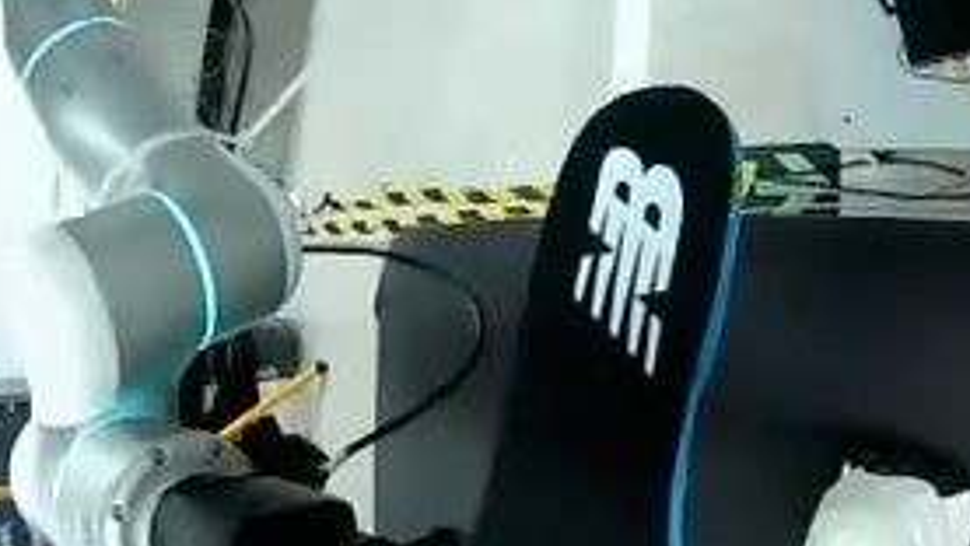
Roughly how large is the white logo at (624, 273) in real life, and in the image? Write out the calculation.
Physical span: about 4.8 cm
Edge pixels: (613, 338), (643, 165)
Apparent span = sqrt((643 - 613)^2 + (338 - 165)^2) = 176 px
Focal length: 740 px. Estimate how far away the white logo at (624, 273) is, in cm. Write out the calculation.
Depth = focal length * physical span / apparent span = 740 * 4.8 / 176 = 20.2 cm
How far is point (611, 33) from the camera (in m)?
1.51
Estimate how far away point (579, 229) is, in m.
0.21
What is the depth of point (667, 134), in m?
0.19
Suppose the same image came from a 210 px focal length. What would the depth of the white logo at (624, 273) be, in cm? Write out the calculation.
Depth = focal length * physical span / apparent span = 210 * 4.8 / 176 = 5.7 cm
